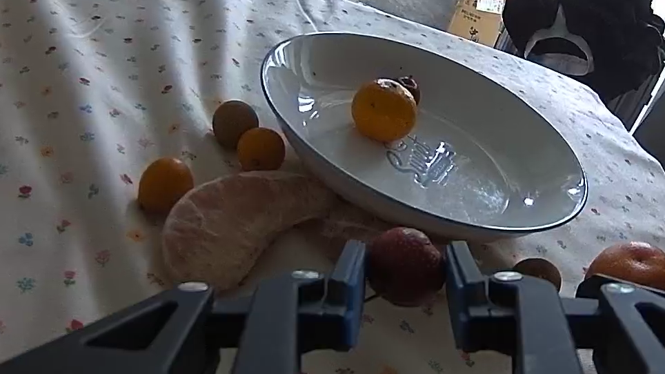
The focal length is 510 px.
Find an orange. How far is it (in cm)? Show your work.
Position in the image: (385, 111)
Endpoints: (353, 120), (415, 100)
Apparent span = sqrt((415 - 353)^2 + (120 - 100)^2) = 65 px
Physical span ≈ 4.0 cm
Depth = focal length * physical span / apparent span = 510 * 4.0 / 65 = 31.4 cm
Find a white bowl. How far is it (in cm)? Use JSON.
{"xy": [481, 170], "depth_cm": 33.5}
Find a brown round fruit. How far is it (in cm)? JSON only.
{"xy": [236, 117], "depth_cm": 26.8}
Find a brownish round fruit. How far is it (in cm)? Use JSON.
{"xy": [639, 263], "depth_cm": 18.5}
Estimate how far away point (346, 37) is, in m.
0.36
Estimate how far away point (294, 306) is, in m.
0.09
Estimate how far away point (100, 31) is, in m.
0.32
